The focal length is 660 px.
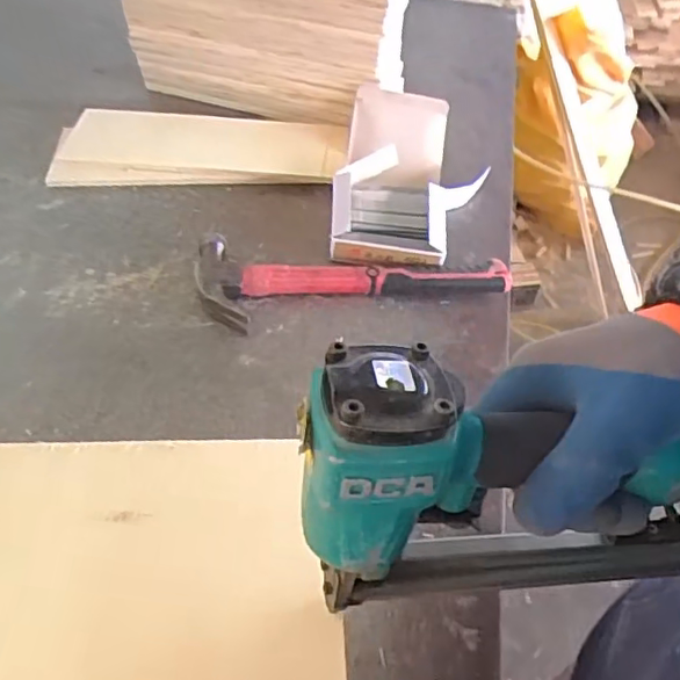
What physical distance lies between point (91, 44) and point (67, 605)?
91.7 centimetres

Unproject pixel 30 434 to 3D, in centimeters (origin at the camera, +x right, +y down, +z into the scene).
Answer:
(-26.5, 8.1, 56.3)

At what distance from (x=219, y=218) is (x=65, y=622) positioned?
0.494m

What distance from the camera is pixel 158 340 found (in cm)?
63.9

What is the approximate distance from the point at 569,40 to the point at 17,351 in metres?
1.426

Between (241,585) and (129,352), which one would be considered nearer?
(241,585)

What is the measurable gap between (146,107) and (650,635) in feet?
2.859

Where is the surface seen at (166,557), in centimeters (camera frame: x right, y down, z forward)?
(-10.1, 12.7, 38.3)

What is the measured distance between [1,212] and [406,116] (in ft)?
1.630

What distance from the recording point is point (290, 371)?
2.030 ft

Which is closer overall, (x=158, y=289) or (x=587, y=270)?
(x=158, y=289)

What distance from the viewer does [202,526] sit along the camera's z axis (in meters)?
0.389

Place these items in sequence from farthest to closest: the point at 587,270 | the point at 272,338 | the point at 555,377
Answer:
the point at 587,270 → the point at 272,338 → the point at 555,377

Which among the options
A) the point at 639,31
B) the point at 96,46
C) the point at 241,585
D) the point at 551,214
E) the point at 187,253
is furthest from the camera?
the point at 639,31

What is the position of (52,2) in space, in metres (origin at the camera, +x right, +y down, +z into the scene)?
(-0.481, -0.564, 1.101)

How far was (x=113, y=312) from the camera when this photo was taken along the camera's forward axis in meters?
0.658

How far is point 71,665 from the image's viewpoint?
0.352 metres

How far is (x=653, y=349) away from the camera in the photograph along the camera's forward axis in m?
0.291

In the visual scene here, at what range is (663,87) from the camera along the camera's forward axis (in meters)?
2.209

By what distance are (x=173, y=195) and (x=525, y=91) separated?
1.165 meters

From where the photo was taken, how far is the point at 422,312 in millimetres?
679

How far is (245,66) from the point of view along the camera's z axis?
871 millimetres

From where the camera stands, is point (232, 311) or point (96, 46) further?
point (96, 46)
